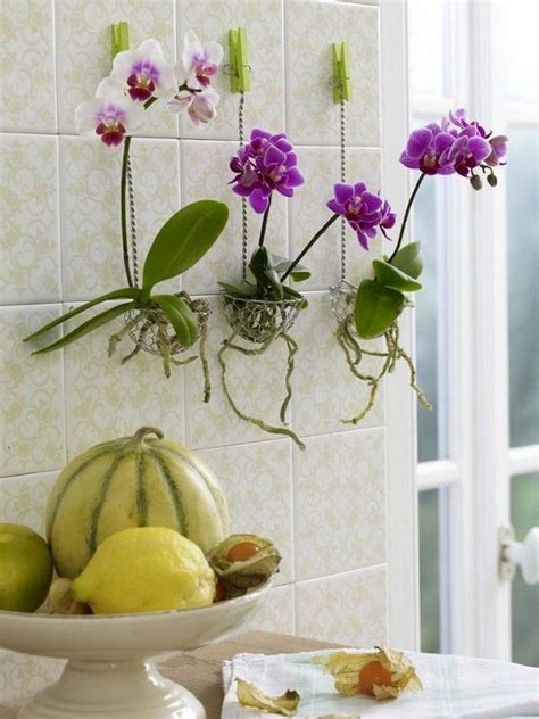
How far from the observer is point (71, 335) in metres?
1.27

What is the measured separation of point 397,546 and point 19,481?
582mm

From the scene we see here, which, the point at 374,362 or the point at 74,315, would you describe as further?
the point at 374,362

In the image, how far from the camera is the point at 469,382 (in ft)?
6.74

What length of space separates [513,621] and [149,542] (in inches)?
53.0

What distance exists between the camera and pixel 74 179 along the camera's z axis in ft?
4.31

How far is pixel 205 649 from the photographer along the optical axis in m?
1.37

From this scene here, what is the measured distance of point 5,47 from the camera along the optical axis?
1.26 metres

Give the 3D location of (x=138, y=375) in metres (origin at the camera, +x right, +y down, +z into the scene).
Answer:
(-0.15, 0.02, 1.38)

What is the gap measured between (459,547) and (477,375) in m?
0.29

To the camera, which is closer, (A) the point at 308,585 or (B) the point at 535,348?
(A) the point at 308,585

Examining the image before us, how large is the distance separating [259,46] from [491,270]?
0.73 meters

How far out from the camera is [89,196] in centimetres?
132

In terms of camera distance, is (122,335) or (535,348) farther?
(535,348)

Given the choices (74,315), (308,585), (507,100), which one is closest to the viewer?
(74,315)

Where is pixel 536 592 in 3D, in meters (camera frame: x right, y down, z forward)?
(0.49, 0.43, 2.25)

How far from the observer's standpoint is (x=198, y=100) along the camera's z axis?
4.03ft

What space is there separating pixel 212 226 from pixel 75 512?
342 mm

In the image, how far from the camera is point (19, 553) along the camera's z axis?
1.10 metres

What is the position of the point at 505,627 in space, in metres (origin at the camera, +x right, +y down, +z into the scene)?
(0.41, 0.46, 2.12)

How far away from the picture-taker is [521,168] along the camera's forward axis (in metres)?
2.13

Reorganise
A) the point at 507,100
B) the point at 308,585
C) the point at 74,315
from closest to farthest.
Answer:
the point at 74,315, the point at 308,585, the point at 507,100

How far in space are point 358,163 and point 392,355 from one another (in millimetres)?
252
